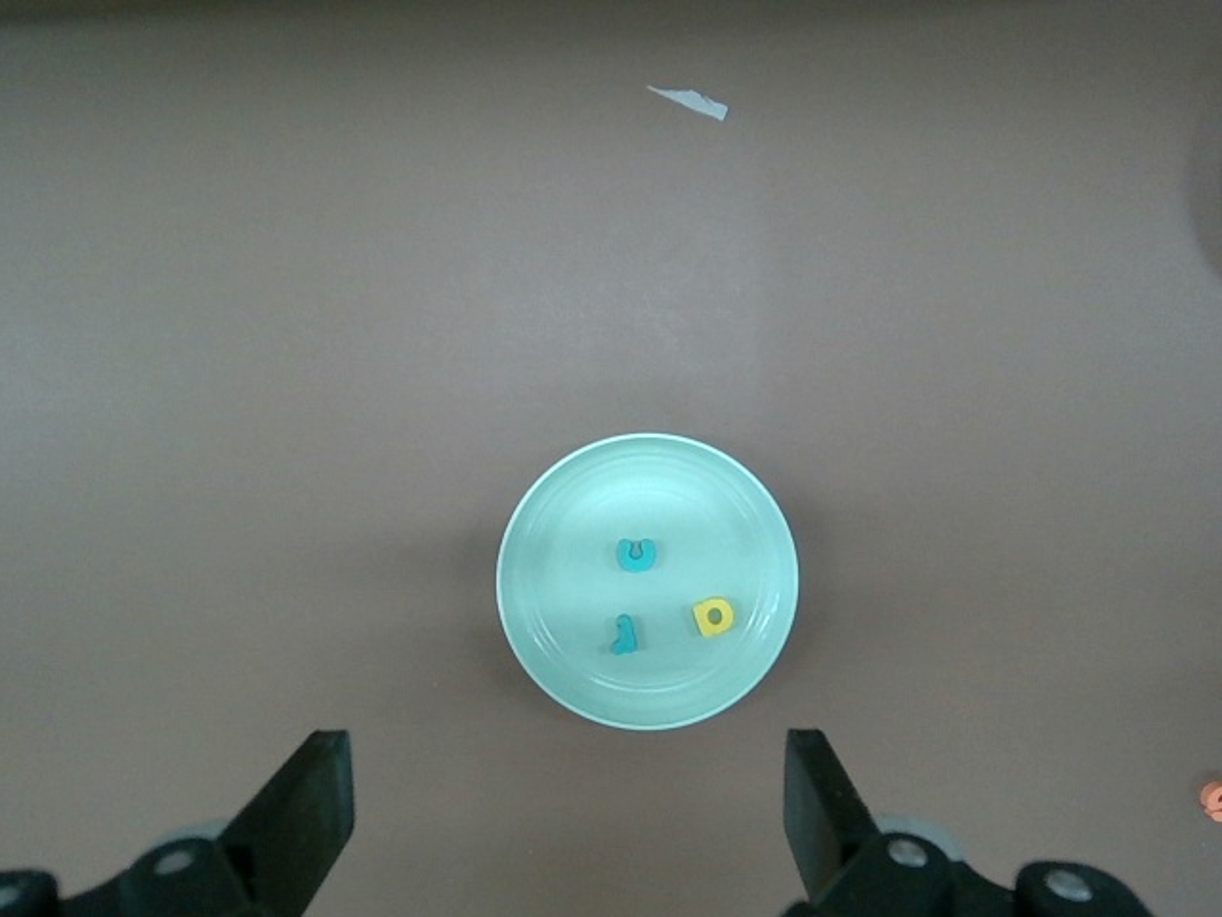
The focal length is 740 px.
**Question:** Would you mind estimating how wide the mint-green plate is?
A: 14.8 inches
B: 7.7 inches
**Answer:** B: 7.7 inches

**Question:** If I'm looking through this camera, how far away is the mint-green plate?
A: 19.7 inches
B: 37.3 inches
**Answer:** A: 19.7 inches

